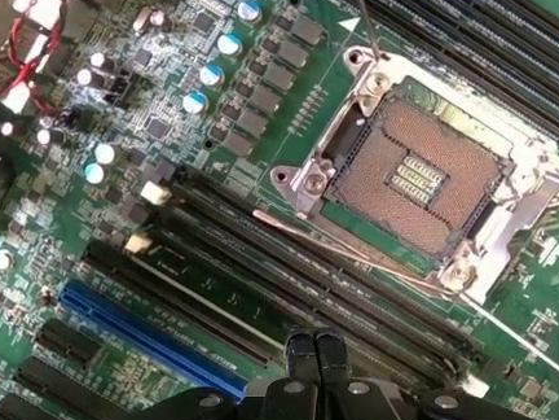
The breadth of the bare CPU socket is about 6 cm.
